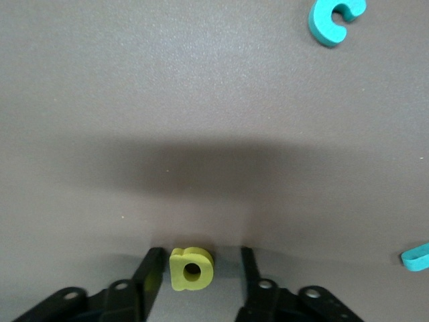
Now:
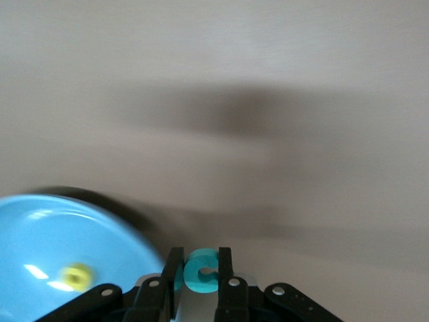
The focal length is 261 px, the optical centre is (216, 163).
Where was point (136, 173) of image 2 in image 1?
out of view
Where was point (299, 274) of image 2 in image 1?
[28, 11]
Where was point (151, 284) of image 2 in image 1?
on the gripper
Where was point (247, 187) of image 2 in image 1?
out of view
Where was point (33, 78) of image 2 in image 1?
out of view
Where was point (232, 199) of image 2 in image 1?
out of view
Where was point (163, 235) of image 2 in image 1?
out of view
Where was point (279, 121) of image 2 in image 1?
out of view
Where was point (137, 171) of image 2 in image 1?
out of view
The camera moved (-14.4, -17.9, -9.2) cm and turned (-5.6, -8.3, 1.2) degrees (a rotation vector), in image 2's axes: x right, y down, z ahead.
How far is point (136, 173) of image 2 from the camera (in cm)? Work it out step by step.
Match in image 1: out of view, so can't triangulate
Depth by eye ≈ 20.9 cm
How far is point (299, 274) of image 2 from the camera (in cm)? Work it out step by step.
Match in image 1: (28, 11)
Lens distortion: small
Corrected for the turn = (28, 11) rotated by (5.6, 8.3, -1.2) degrees = (68, -6)
Parallax in y = -6 - 274 = -280 px
Pixels from centre = -6 - 163 = -169 px
Depth = (focal length * move down - pixels from centre * move ahead) / parallax = (261 * (-17.9) - (-169) * (-9.2)) / (-280) = (-4671.9 - 1554.8) / (-280) = -6226.7 / (-280) = 22.2 cm
